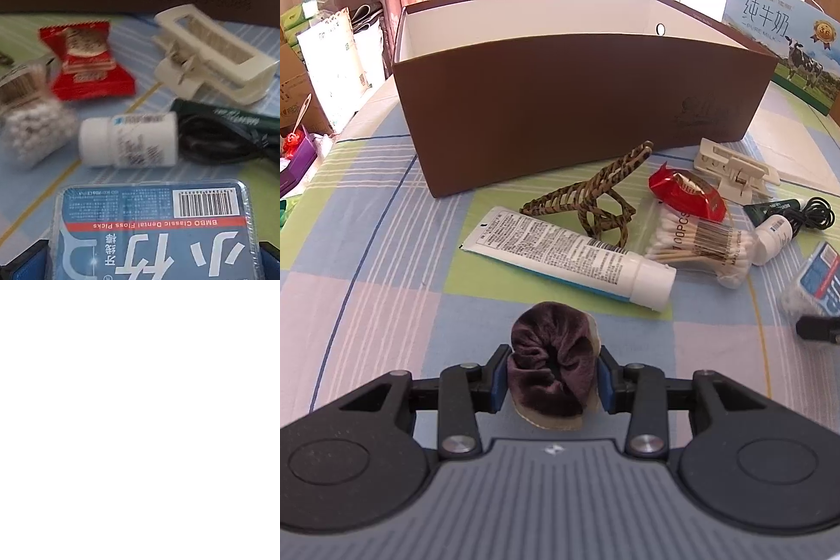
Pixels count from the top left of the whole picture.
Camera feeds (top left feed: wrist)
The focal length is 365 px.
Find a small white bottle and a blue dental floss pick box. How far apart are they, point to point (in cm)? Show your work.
Small white bottle: pixel (130, 143), depth ≈ 17.8 cm
Blue dental floss pick box: pixel (155, 242), depth ≈ 10.9 cm
Difference across the image ≈ 3.3 cm
Depth difference = 17.8 - 10.9 = 6.9 cm
Total distance = √(difference across the image² + depth difference²) = √(3.3² + 6.9²) = 7.6 cm
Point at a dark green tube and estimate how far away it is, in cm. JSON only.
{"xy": [229, 118], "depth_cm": 18.1}
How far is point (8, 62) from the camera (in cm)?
24.8
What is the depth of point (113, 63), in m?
0.217
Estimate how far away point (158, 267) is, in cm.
10.5
